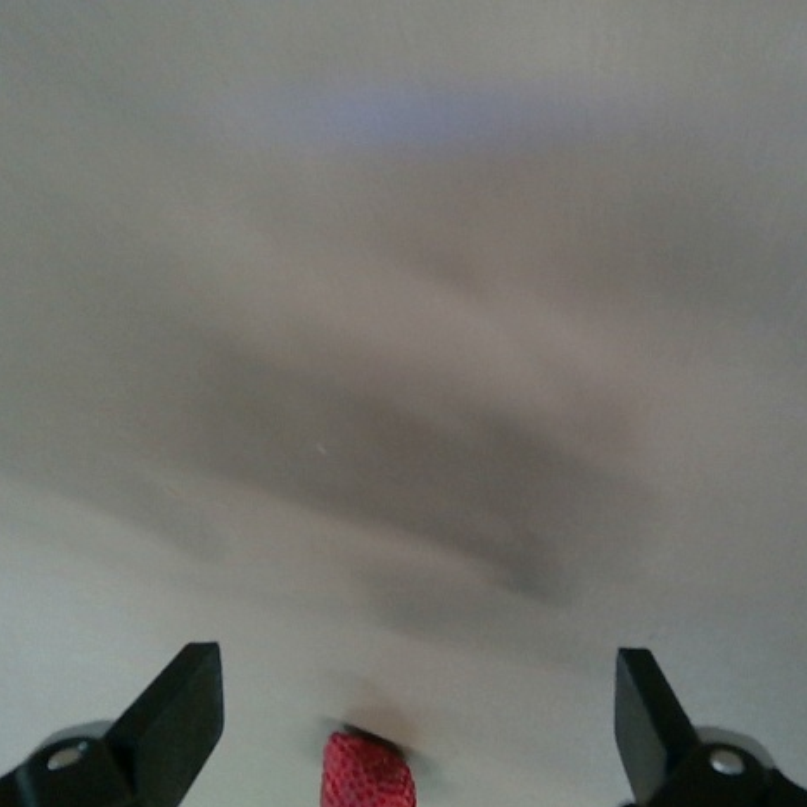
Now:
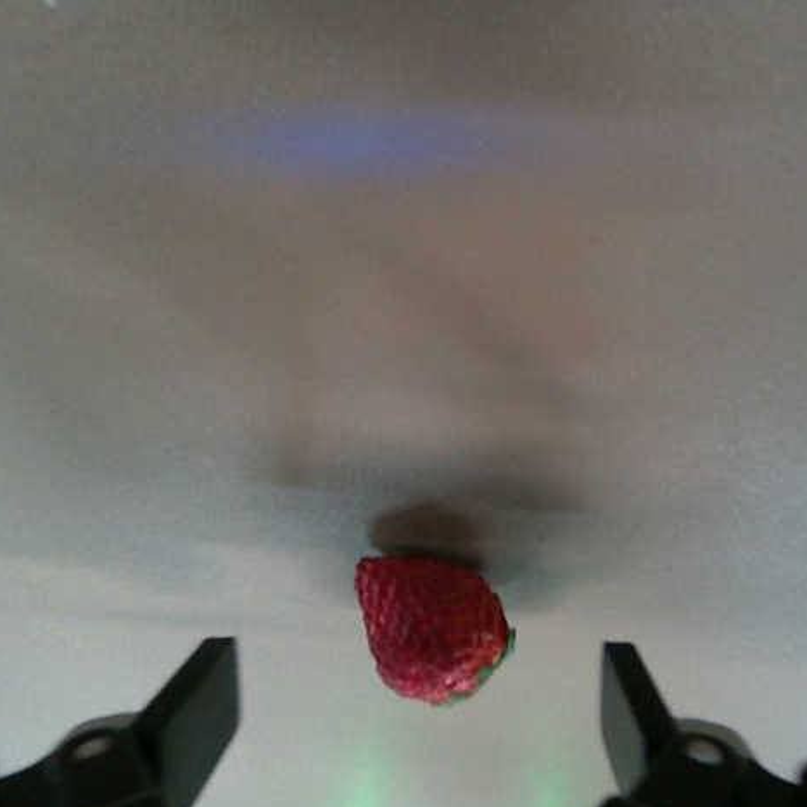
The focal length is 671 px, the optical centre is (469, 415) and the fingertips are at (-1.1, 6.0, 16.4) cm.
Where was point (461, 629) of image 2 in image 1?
[388, 804]
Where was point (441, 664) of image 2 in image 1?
out of view
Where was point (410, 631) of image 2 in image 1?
[355, 798]
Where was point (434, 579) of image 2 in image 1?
[380, 763]
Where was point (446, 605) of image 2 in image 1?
[384, 784]
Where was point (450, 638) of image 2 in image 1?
out of view
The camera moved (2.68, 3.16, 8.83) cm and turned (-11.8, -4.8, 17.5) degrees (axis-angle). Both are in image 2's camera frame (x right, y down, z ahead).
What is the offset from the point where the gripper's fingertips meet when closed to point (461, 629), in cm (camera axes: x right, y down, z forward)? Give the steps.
In image 1: (388, 804)
Lens distortion: small
Corrected for the turn = (388, 804) rotated by (11.8, 4.8, -17.5) degrees = (539, 636)
Disparity in x = 539 - 461 = 78 px
Pixels from centre = 539 - 469 = 70 px
Depth = (focal length * move right - pixels from centre * move ahead) / disparity = (671 * 2.68 - 70 * 8.83) / 78 = (1798.28 - 618.1) / 78 = 1180.18 / 78 = 15.1 cm
Right of the camera = (x - centre x) * depth / focal length = (461 - 469) * 15.1 / 671 = -0.2 cm
Down from the camera = (y - centre y) * depth / focal length = (629 - 415) * 15.1 / 671 = 4.8 cm
From the fingertips = (right, down, depth) - fingertips = (-0.2, 4.8, 15.1) - (-1.1, 6.0, 16.4) = (0.9, -1.2, -1.3) cm
Would the fingertips close on that exact spot? maybe
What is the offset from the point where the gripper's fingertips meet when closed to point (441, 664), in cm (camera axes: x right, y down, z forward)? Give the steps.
In image 1: out of view, so can't triangulate
Depth: about 14.7 cm
Right of the camera = (x - centre x) * depth / focal length = (441 - 469) * 14.7 / 671 = -0.6 cm
Down from the camera = (y - centre y) * depth / focal length = (664 - 415) * 14.7 / 671 = 5.5 cm
From the fingertips = (right, down, depth) - fingertips = (-0.6, 5.5, 14.7) - (-1.1, 6.0, 16.4) = (0.5, -0.5, -1.7) cm
Would the fingertips close on that exact spot? yes
